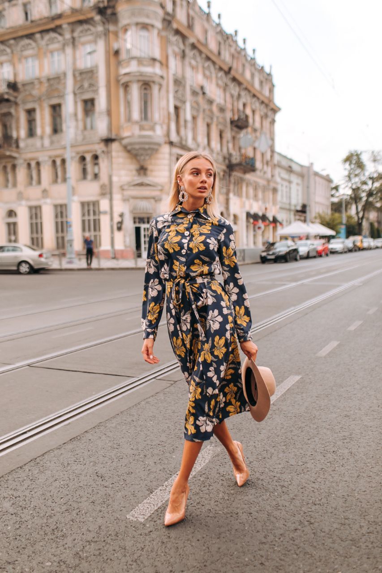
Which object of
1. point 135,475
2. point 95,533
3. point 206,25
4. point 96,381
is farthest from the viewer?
point 206,25

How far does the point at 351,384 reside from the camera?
5.04m

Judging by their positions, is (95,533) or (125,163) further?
(125,163)

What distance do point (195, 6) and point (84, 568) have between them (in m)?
42.0

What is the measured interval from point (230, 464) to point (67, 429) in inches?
54.0

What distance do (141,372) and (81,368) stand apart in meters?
0.73

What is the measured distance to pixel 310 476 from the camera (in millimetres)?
3111

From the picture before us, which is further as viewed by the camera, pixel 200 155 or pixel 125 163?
pixel 125 163

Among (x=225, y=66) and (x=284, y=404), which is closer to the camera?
(x=284, y=404)

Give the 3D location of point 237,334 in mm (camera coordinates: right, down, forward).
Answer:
(252, 260, 2859)

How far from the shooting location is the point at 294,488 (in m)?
2.97

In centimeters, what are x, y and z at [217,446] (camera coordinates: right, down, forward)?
(18, 110, 360)

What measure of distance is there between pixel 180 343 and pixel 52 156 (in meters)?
35.0

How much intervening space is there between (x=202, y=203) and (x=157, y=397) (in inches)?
96.4

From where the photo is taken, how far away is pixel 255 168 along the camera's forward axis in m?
45.9

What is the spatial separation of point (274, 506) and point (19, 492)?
143 cm

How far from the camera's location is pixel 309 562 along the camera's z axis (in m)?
2.29

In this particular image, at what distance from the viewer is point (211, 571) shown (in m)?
2.23

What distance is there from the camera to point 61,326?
877 cm

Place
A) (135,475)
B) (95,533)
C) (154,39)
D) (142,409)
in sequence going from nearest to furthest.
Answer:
1. (95,533)
2. (135,475)
3. (142,409)
4. (154,39)

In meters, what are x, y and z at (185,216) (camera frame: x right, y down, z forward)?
(-0.03, -0.37, 2.81)

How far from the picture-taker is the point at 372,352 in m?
6.48

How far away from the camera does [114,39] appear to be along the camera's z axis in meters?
32.7
